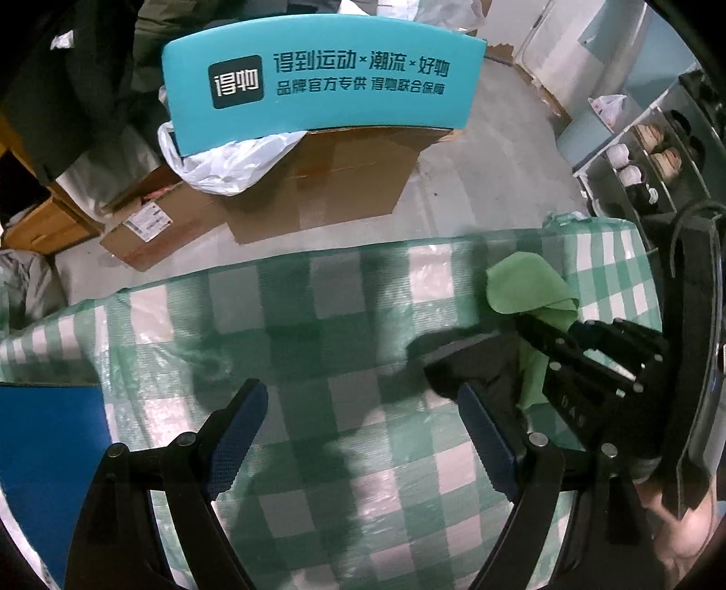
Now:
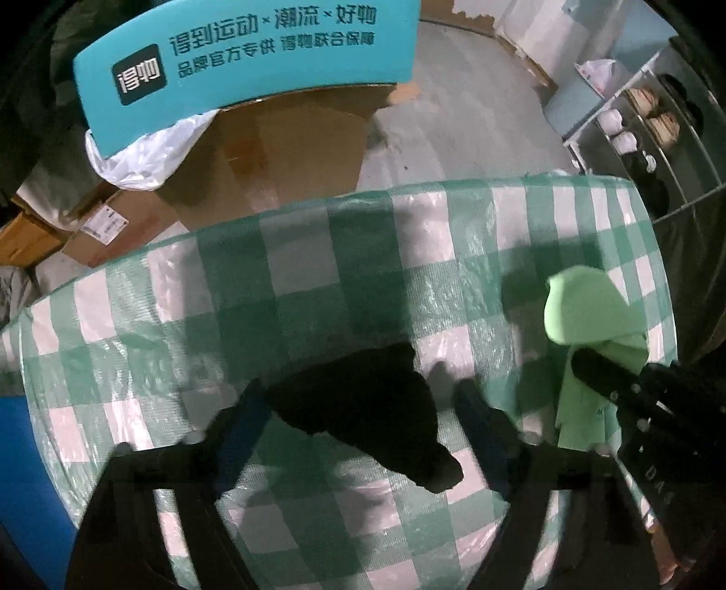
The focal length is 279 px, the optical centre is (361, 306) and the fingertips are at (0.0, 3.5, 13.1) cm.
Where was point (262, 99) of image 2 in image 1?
[346, 129]
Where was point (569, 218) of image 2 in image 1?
[585, 258]
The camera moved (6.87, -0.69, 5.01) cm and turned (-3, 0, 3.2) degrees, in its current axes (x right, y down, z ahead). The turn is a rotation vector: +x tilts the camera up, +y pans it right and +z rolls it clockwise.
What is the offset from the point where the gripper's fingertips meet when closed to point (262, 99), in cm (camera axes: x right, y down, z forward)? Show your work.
Match in image 1: (346, 129)
Lens distortion: too large to triangulate
Estimated depth ≈ 20.6 cm
Right of the camera ≈ -9.7 cm
Down from the camera ≈ -20.3 cm
From the fingertips = (right, down, depth) − fingertips = (-9.7, -20.3, 20.6) − (0.0, 3.5, 13.1) = (-9.7, -23.8, 7.5) cm
Between the fingers? no
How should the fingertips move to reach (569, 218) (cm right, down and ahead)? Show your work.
Match in image 1: (585, 258)
Lens distortion: too large to triangulate
Estimated depth ≈ 15.0 cm
Right of the camera ≈ 14.7 cm
Down from the camera ≈ -6.2 cm
From the fingertips = (right, down, depth) − fingertips = (14.7, -6.2, 15.0) − (0.0, 3.5, 13.1) = (14.7, -9.7, 1.9) cm
Between the fingers? no
